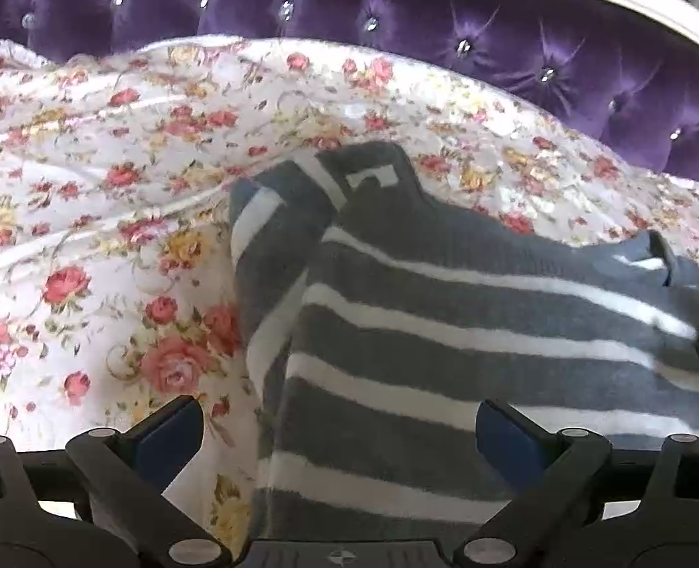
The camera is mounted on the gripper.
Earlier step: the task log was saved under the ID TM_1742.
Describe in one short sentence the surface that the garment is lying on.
The garment is lying on a bed covered with a floral-patterned sheet.

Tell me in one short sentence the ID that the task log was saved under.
The task log was saved under the ID TM_1742.

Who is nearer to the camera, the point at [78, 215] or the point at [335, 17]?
The point at [78, 215].

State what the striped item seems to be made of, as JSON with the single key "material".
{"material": "knitted fabric"}

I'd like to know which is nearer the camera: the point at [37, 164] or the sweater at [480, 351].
The sweater at [480, 351].

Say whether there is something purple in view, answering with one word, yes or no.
Yes

